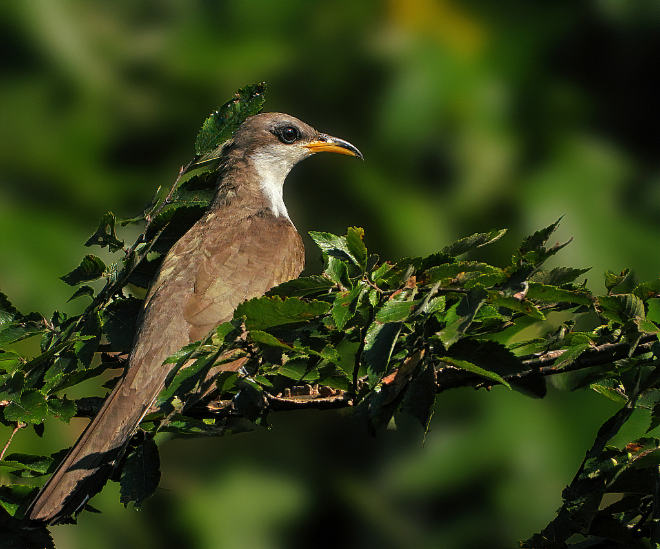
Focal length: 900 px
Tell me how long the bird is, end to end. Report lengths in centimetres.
~28.5 centimetres
